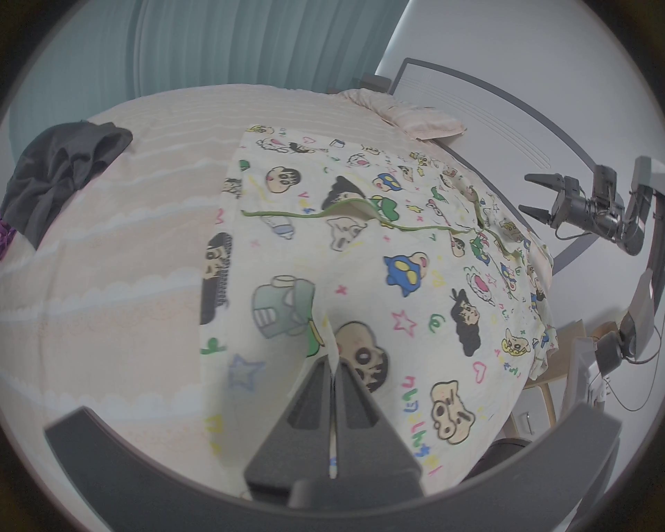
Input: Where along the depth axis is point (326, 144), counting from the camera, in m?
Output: 0.270
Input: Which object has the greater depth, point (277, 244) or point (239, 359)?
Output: point (277, 244)
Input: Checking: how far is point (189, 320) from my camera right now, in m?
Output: 0.088
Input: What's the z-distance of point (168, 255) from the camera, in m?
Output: 0.103
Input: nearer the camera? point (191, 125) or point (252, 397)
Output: point (252, 397)
